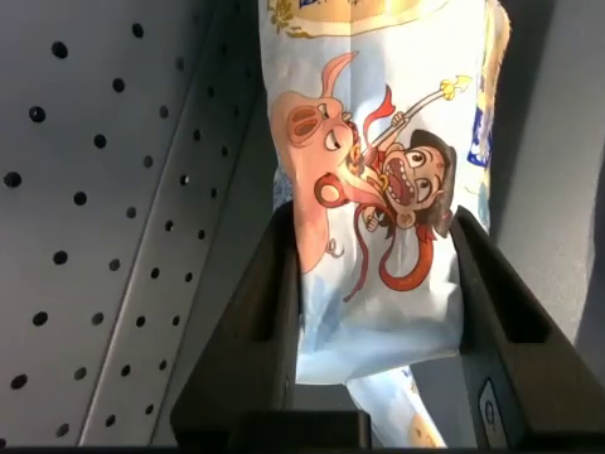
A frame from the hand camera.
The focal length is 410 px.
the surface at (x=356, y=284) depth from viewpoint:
91 millimetres
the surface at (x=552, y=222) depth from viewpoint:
167 millimetres
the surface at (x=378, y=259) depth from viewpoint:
91 millimetres
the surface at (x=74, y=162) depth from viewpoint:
180 millimetres
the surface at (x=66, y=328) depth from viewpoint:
191 millimetres
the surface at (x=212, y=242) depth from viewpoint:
247 millimetres
